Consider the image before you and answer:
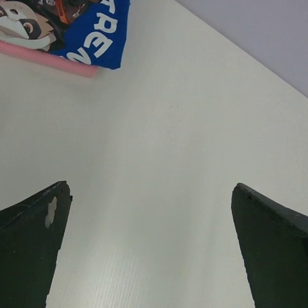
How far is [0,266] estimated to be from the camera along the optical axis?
0.081 meters

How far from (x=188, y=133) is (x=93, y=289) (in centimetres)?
27.7

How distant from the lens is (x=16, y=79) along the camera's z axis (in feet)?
1.157

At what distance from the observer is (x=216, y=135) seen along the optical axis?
50.2cm

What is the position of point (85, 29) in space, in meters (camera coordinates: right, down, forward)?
(-0.085, -0.152, 0.337)

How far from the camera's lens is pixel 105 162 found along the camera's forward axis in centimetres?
38.8

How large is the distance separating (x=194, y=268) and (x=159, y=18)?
0.427 meters

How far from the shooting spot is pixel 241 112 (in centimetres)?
54.8

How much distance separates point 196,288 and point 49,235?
14.17 inches

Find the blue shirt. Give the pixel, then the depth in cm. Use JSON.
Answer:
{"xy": [32, 22], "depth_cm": 31.5}

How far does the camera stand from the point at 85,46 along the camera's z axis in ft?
1.102

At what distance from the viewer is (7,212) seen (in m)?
0.099

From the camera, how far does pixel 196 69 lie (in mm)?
512

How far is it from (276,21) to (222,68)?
0.125 metres

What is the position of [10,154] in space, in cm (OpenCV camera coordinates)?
(-17.4, 0.0, 33.1)

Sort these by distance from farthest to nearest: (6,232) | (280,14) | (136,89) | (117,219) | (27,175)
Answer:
1. (280,14)
2. (136,89)
3. (117,219)
4. (27,175)
5. (6,232)

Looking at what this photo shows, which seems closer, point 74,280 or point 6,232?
point 6,232

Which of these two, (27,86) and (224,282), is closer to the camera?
(27,86)
